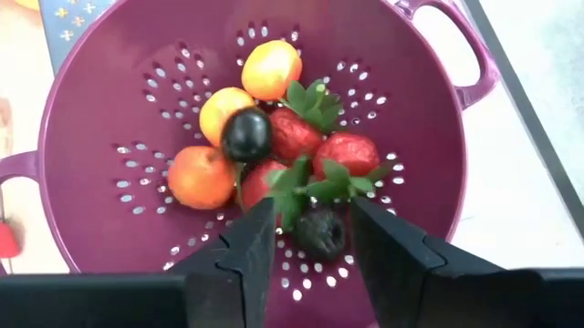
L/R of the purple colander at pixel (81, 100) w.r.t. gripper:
left
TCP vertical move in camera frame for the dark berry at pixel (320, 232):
down
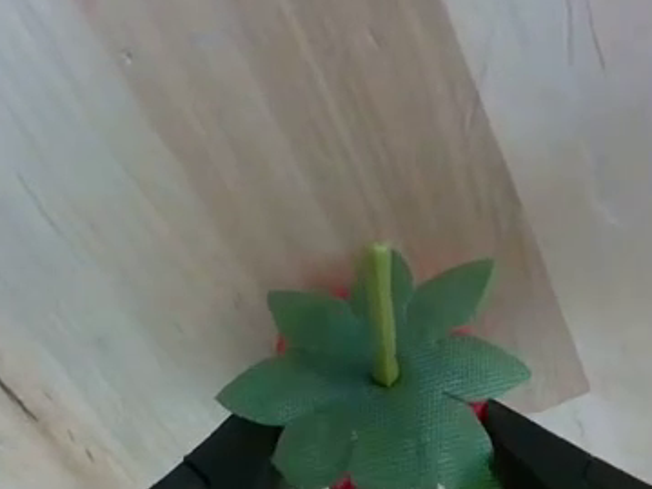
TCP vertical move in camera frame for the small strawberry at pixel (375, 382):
up
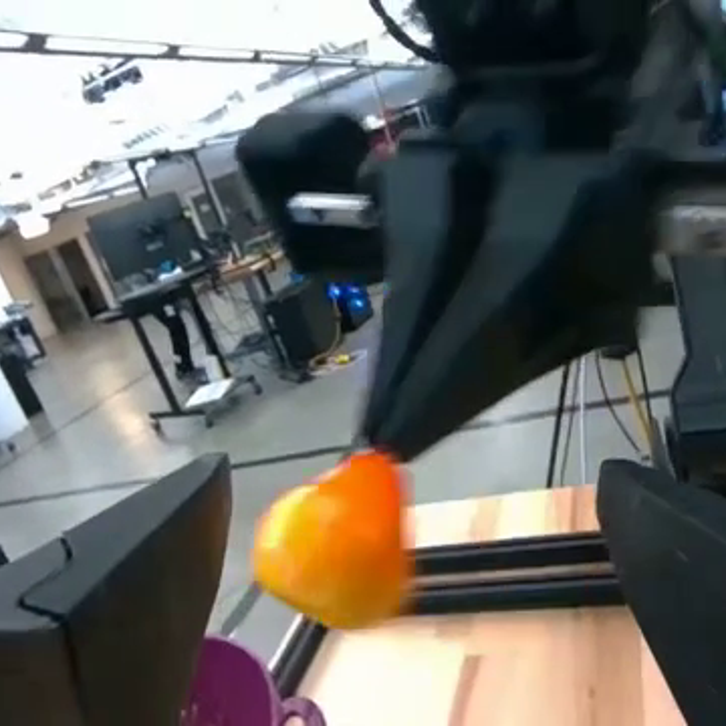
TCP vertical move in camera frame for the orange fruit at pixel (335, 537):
down
